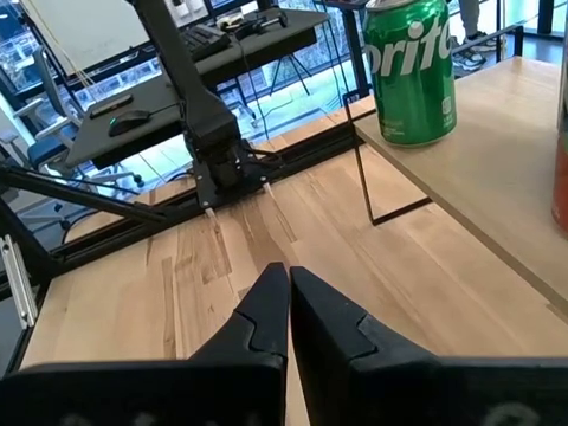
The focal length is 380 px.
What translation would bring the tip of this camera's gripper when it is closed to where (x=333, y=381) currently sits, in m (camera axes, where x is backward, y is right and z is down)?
(0.044, 0.005, 0.010)

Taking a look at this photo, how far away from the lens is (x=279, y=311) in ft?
0.24

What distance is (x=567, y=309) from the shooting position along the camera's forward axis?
0.20 m

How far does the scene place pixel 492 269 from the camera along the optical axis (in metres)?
0.41

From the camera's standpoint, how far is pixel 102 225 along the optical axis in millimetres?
721

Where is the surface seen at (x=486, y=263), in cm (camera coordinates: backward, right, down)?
(-41.4, 21.2, 5.3)

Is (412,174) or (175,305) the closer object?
(412,174)

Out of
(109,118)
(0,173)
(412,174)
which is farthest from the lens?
(109,118)

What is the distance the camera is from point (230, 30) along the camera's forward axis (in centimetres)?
110.7

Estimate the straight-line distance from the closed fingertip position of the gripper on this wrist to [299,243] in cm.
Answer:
42.0

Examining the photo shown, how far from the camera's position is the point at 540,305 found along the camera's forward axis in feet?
1.18

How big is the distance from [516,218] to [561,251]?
3.6 centimetres

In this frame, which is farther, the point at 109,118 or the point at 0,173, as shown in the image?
the point at 109,118

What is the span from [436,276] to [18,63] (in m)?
3.66

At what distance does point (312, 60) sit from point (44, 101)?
2227 mm

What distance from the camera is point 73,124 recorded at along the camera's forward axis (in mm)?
2539

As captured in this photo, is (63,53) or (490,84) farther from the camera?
(63,53)

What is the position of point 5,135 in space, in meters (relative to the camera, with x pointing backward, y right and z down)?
(-2.673, -2.051, -0.571)

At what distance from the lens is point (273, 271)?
10.0cm

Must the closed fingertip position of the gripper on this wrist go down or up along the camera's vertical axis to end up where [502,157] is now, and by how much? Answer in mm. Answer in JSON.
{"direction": "up", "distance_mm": 61}

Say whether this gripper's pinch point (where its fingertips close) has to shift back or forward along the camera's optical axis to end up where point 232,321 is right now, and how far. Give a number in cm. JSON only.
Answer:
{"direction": "back", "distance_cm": 3.9}

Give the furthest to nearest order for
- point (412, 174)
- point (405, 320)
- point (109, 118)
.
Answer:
point (109, 118), point (405, 320), point (412, 174)

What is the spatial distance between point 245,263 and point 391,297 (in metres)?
0.20

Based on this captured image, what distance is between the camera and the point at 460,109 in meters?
0.38

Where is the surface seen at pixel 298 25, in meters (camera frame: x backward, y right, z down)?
(-1.015, 0.038, -0.496)

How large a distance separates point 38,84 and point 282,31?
116.81 inches
